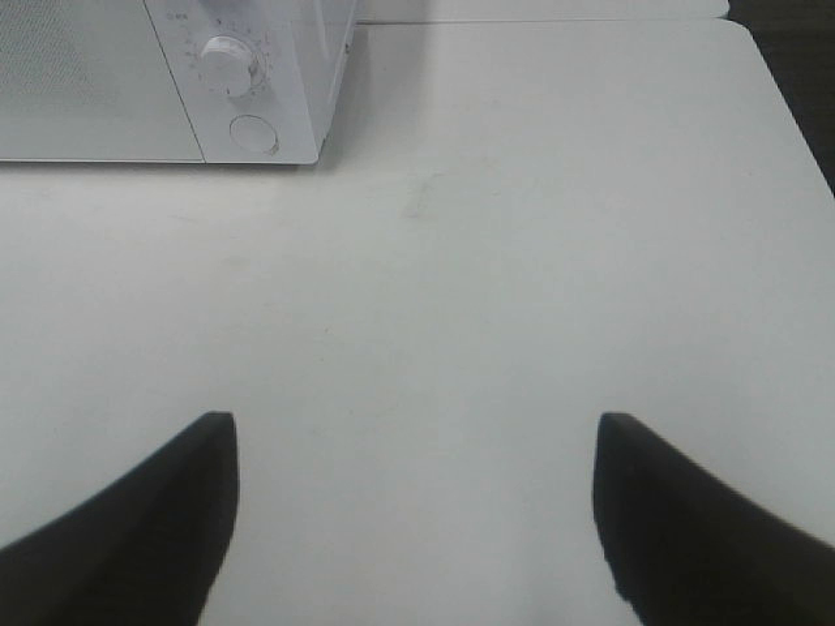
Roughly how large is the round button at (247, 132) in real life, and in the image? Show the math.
Real span ≈ 3.6 cm
Edges: (230, 128), (276, 139)
Apparent span = √((276 - 230)² + (139 - 128)²) = 47 px
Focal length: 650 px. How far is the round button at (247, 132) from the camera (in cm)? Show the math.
Depth = focal length × real span / apparent span = 650 × 3.6 / 47 = 49.8 cm
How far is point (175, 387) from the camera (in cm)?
41.6
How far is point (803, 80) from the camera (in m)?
1.65
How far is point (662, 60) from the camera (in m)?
0.63
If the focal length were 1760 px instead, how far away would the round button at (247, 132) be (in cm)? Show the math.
Depth = focal length × real span / apparent span = 1760 × 3.6 / 47 = 134.8 cm
